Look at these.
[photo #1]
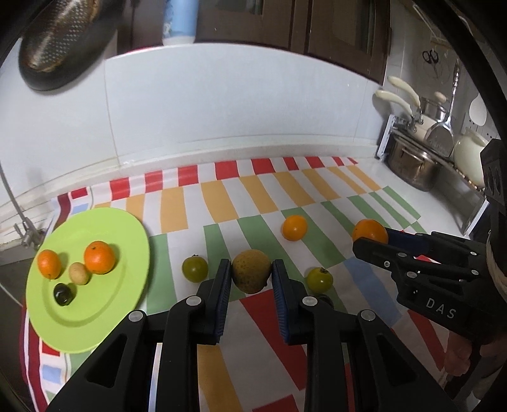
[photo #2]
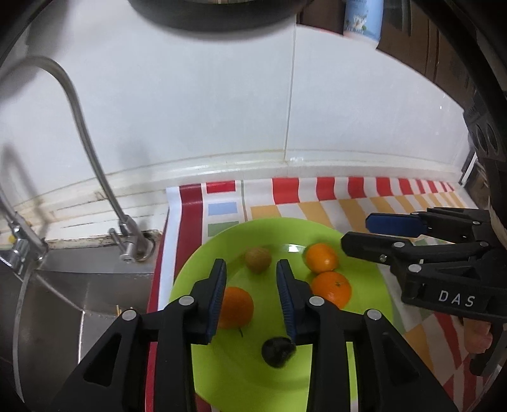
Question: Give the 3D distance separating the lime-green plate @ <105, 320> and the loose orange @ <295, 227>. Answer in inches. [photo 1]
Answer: Somewhere around 9.5 in.

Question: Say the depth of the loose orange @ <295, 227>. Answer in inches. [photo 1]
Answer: About 9.3 in.

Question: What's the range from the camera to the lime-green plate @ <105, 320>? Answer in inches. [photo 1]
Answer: The camera is 5.1 in from the lime-green plate @ <105, 320>.

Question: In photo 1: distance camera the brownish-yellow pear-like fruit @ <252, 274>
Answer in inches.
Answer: The depth is 4.3 in.

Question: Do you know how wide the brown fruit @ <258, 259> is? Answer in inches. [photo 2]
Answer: About 1.1 in, judging by the image.

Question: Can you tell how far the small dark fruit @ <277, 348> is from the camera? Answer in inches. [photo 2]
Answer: The depth is 4.9 in.

